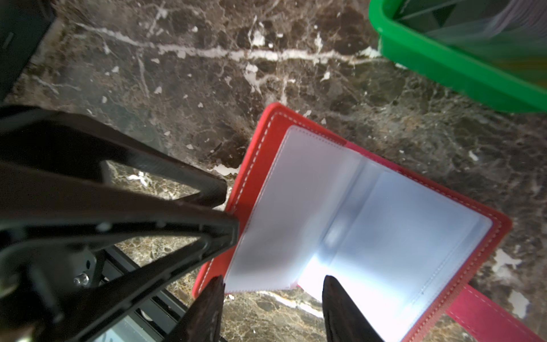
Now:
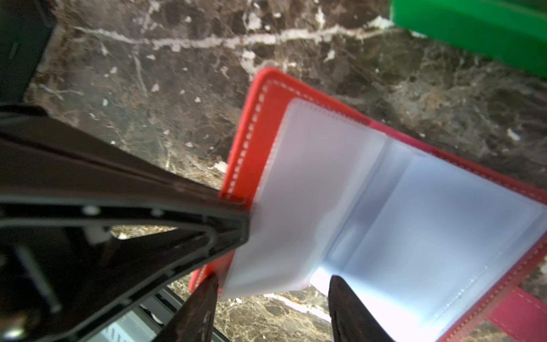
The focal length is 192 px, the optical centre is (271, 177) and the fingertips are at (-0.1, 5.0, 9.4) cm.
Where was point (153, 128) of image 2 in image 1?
[153, 129]
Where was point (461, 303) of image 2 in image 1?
[424, 299]
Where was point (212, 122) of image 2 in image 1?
[213, 126]
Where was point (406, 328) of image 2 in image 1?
[383, 320]
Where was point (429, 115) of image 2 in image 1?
[408, 135]
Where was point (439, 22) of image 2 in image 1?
[417, 61]
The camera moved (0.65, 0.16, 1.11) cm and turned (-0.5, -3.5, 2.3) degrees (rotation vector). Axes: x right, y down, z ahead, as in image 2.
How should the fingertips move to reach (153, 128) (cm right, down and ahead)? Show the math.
Same point in image 1: (153, 129)
Lens distortion: small
Without the rotation = (153, 129) rotated by (0.5, 3.5, -2.3) degrees = (167, 133)
Disparity in x = 167 - 153 = 14 px
Pixels from centre = 167 - 271 = -104 px
Depth = (focal length × move right - pixels from centre × move ahead) / disparity = (192 × 0.65 - (-104) × 1.11) / 14 = (124.8 - (-115.44)) / 14 = 240.24 / 14 = 17.2 cm
Right of the camera ≈ -10.7 cm
Down from the camera ≈ -4.1 cm
Offset = (right, down, depth) - fingertips = (-10.7, -4.1, 17.2) - (-0.1, 5.0, 9.4) = (-10.6, -9.1, 7.8) cm
Is that point where the fingertips would close? no
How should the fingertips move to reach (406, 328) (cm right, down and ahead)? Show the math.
Same point in image 1: (383, 320)
Lens distortion: small, but non-square pixels can throw off triangulation
Depth by eye ≈ 11.1 cm
Right of the camera ≈ 7.8 cm
Down from the camera ≈ 8.2 cm
Offset = (right, down, depth) - fingertips = (7.8, 8.2, 11.1) - (-0.1, 5.0, 9.4) = (7.9, 3.2, 1.7) cm
Is that point where the fingertips would close? no
